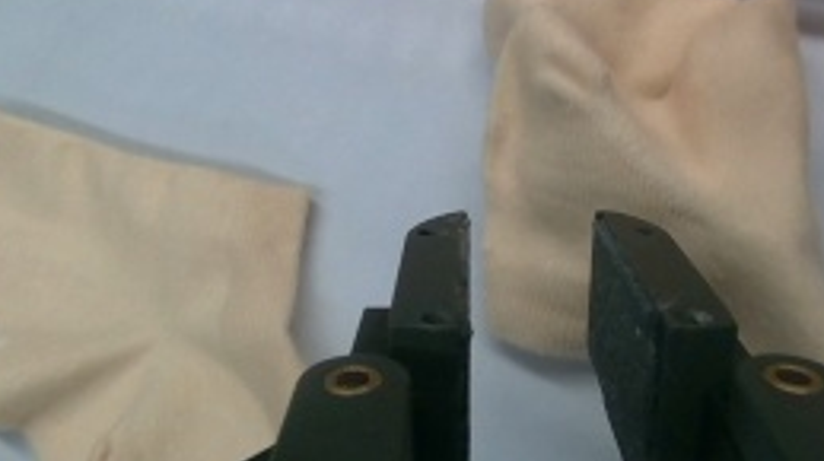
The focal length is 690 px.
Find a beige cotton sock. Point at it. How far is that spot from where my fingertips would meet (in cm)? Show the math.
Where the fingertips would meet: pixel (529, 287), depth ~ 11.2 cm
Beige cotton sock: pixel (62, 271), depth ~ 19.2 cm
Ahead = object depth - fingertip depth = 19.2 - 11.2 = 8.0 cm
Right of the fingertips ~ -12.4 cm
Down from the fingertips ~ 0.2 cm
Total distance = sqrt(ahead**2 + right**2 + down**2) = sqrt(8.0**2 + (-12.4)**2 + 0.2**2) = 14.8 cm
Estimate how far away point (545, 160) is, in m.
0.131
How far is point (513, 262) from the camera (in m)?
0.139
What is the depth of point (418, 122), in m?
0.184
